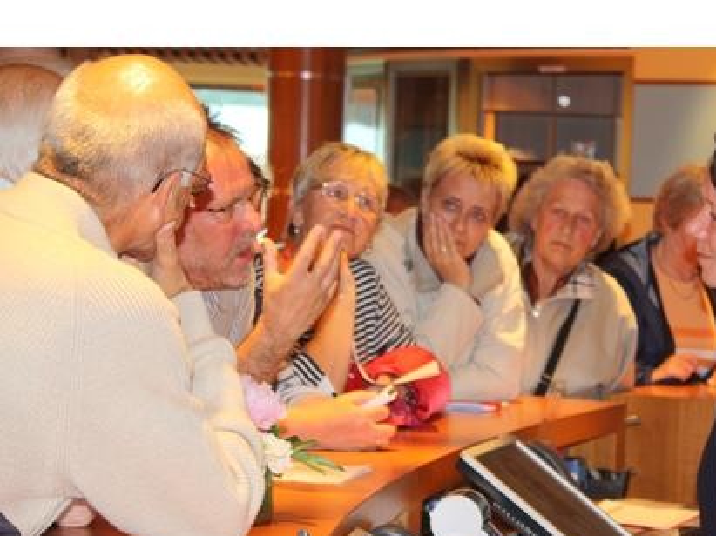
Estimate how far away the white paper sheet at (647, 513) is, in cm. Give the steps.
Edge pixels: (597, 504), (698, 515)
Physical size ≈ 27.6 cm
Size in pixels = √((698 − 597)² + (515 − 504)²) = 102 px
Focal length ≈ 1710 px
Depth = focal length × physical size ÷ size in pixels = 1710 × 27.6 ÷ 102 = 462.7 cm
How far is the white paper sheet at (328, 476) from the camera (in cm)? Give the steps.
Edge pixels: (274, 480), (370, 469)
Physical size ≈ 19.6 cm
Size in pixels = √((370 − 274)² + (480 − 469)²) = 97 px
Depth = focal length × physical size ÷ size in pixels = 1710 × 19.6 ÷ 97 = 345.5 cm
